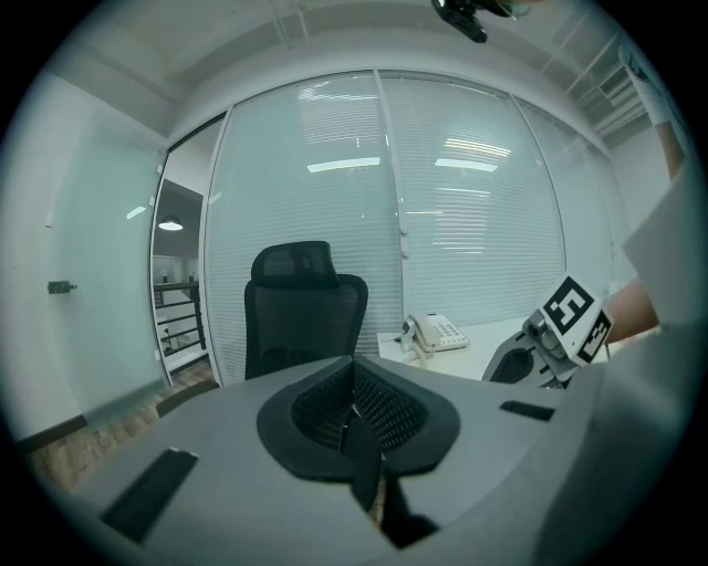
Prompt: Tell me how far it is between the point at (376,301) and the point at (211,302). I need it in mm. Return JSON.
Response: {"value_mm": 931}

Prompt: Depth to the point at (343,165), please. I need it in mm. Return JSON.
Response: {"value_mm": 718}

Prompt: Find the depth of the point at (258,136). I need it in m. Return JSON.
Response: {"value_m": 0.753}

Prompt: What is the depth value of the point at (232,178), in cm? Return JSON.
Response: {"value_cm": 77.2}

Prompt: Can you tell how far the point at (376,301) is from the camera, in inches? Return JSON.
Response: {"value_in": 28.5}

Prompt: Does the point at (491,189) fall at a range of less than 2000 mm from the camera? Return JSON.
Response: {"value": true}

